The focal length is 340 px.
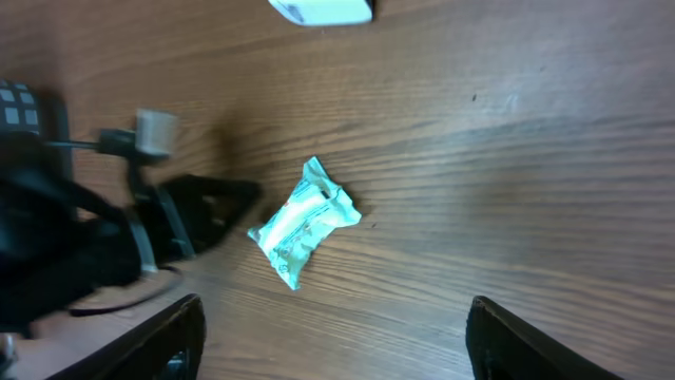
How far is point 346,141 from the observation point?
1.113 ft

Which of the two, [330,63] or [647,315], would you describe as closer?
[647,315]

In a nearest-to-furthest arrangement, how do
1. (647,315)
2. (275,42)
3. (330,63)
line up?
1. (647,315)
2. (330,63)
3. (275,42)

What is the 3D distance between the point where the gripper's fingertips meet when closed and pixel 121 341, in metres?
0.050

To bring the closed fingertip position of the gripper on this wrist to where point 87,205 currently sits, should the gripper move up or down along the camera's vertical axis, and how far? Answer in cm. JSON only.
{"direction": "up", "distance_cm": 2.3}

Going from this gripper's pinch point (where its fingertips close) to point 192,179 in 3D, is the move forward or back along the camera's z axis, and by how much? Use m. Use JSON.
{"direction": "forward", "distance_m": 0.193}

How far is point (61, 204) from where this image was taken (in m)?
0.213

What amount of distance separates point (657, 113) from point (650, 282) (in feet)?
0.394

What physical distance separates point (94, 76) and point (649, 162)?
66.2 cm

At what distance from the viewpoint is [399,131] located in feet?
1.032

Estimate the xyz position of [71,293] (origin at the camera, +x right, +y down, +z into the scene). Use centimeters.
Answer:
(-18.1, 7.2, 23.3)

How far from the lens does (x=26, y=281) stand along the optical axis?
215 millimetres

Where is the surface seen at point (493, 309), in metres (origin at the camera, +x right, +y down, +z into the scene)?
(0.038, 0.029, 0.081)

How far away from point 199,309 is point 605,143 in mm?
288

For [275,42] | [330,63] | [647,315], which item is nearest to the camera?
[647,315]

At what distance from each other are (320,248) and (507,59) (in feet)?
0.807

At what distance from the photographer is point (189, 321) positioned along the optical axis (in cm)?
8.7

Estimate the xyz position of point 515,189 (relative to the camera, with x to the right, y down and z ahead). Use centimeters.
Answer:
(14.7, 0.1, 27.7)

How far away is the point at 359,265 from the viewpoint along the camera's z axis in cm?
34.8

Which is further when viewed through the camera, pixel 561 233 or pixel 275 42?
pixel 275 42

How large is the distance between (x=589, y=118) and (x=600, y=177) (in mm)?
45

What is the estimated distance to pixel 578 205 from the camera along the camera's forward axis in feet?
0.849

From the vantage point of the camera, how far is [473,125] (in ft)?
0.938

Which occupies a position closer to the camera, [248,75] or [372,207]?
[372,207]

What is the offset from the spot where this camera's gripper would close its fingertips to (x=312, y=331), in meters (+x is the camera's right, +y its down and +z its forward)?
(-0.024, 0.126, 0.290)

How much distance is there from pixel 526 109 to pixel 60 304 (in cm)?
36.8

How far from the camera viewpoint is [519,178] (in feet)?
0.902
